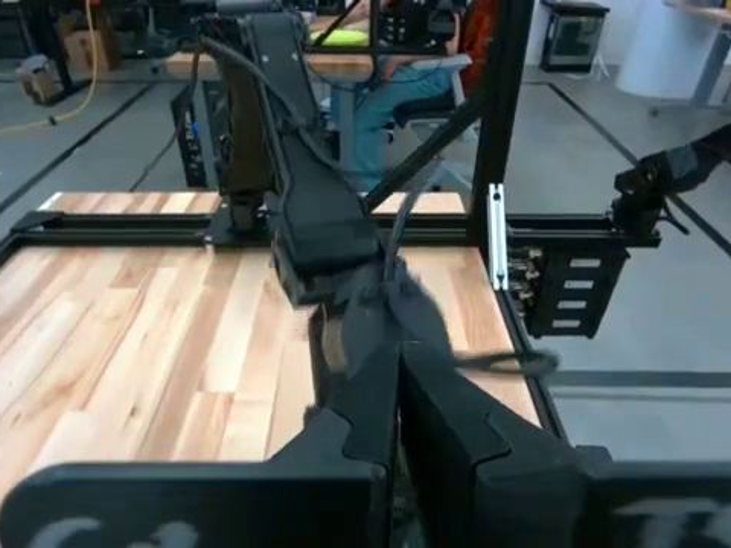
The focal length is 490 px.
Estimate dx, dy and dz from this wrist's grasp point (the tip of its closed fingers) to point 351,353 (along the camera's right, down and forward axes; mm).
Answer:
(-14, 23, 158)

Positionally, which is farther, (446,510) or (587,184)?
(587,184)

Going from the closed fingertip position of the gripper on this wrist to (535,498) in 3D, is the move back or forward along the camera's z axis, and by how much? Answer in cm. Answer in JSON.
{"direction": "back", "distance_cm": 6.6}

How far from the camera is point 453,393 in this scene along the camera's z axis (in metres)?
0.079

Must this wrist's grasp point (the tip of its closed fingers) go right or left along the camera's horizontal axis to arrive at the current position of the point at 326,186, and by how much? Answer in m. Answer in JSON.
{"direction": "left", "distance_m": 0.036}

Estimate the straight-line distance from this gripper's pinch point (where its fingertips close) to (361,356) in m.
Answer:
0.156

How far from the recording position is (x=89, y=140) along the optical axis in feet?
11.328

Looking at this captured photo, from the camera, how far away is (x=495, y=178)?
71.8cm

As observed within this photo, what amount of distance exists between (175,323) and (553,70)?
5.490 m

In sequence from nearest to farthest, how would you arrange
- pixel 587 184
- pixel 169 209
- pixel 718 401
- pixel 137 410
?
pixel 137 410 → pixel 169 209 → pixel 718 401 → pixel 587 184

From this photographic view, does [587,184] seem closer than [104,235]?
No

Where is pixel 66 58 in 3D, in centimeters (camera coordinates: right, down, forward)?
(-270.8, -194.9, 434.6)

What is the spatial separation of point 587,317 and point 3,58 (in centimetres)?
598.3

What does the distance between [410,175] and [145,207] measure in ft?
1.591

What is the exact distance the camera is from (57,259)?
736 millimetres

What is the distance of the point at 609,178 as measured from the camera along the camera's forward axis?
304.8 centimetres

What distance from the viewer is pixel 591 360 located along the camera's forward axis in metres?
1.754

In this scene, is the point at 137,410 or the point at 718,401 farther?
the point at 718,401

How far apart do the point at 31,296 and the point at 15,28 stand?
5434 millimetres

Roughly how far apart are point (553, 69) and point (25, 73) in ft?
16.270

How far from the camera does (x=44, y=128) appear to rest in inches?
143.65

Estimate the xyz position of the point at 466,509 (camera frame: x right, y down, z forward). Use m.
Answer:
(0.013, 0.030, 0.062)

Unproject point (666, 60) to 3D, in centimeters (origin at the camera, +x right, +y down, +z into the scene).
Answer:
(248.9, -177.3, 415.1)

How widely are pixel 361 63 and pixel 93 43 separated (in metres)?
3.621

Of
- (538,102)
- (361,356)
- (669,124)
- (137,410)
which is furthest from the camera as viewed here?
(538,102)

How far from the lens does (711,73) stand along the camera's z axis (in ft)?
13.066

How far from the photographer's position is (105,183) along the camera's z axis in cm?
289.7
